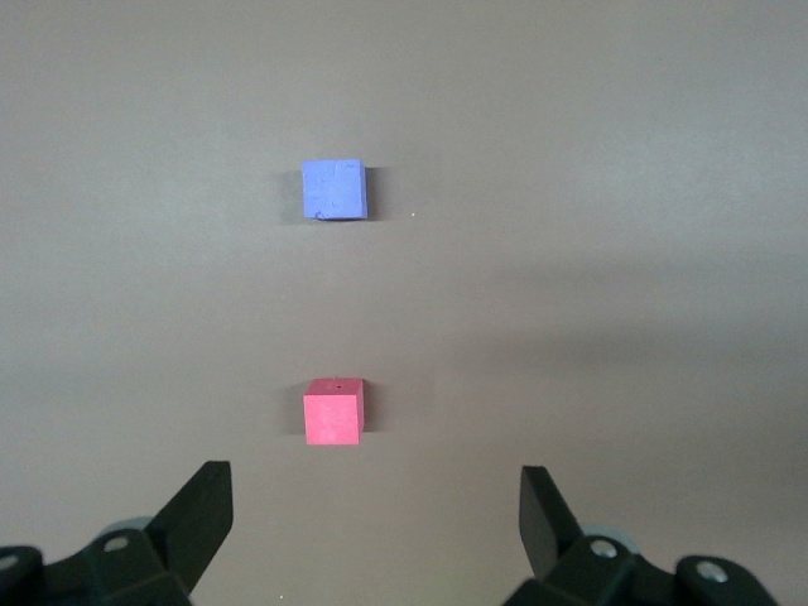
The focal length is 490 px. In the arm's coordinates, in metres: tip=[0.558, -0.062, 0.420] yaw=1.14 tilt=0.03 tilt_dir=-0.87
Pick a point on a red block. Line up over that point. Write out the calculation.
Red block: at (332, 400)
Where the gripper would land: (404, 318)
Error right in the image ≈ -0.082 m
Error up in the image ≈ -0.084 m
Image right, in the arm's axes = (cos(yaw), sin(yaw)) = (cos(1.14), sin(1.14)) = (0.418, 0.909)
Image up, in the arm's axes = (-sin(yaw), cos(yaw)) = (-0.909, 0.418)
Move = error right · image right + error up · image up = -0.082 · (0.418, 0.909) + (-0.084) · (-0.909, 0.418) = (0.042, -0.110) m
Target = tip + move = (0.558, -0.062) + (0.042, -0.110) = (0.600, -0.172) m
Distance to move = √(0.042² + (-0.110)²) = 0.118 m
Lined up to begin with (within 0.02 m)? 0.118 ≥ 0.02, so no
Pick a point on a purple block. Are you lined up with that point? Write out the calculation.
Purple block: at (335, 195)
Where the gripper would land: (404, 318)
Error right in the image ≈ -0.068 m
Error up in the image ≈ 0.139 m
Image right, in the arm's axes = (cos(yaw), sin(yaw)) = (cos(1.14), sin(1.14)) = (0.418, 0.909)
Image up, in the arm's axes = (-sin(yaw), cos(yaw)) = (-0.909, 0.418)
Move = error right · image right + error up · image up = -0.068 · (0.418, 0.909) + 0.139 · (-0.909, 0.418) = (-0.155, -0.004) m
Target = tip + move = (0.558, -0.062) + (-0.155, -0.004) = (0.403, -0.066) m
Distance to move = √((-0.155)² + (-0.004)²) = 0.155 m
Lined up (within 0.02 m)? 0.155 ≥ 0.02, so no
